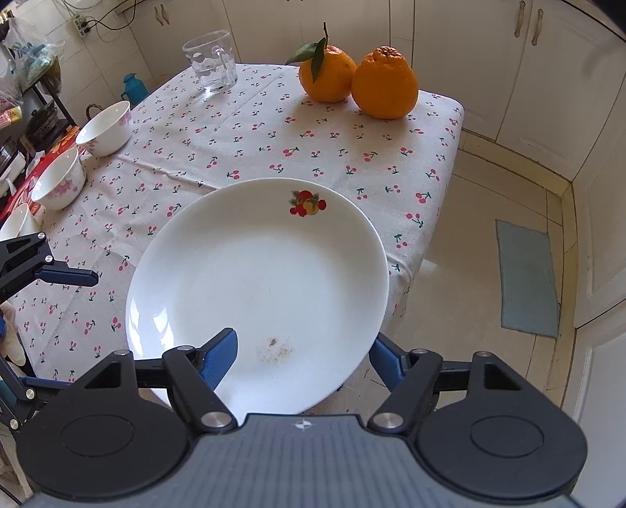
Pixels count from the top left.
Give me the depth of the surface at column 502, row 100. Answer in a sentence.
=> The surface at column 502, row 100 has a depth from the camera of 712 millimeters.
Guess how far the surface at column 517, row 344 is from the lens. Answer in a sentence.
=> From the viewpoint of this photo, the surface at column 517, row 344 is 644 millimeters away.
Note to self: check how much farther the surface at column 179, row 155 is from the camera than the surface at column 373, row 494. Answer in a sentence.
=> The front-to-back separation from the surface at column 373, row 494 back to the surface at column 179, row 155 is 295 millimeters.
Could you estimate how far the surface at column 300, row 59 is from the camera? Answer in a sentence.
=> Seen from the camera, the surface at column 300, row 59 lies at a depth of 277 millimeters.
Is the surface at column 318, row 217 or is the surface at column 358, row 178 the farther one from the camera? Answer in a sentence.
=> Of the two, the surface at column 318, row 217 and the surface at column 358, row 178, the farther is the surface at column 358, row 178.
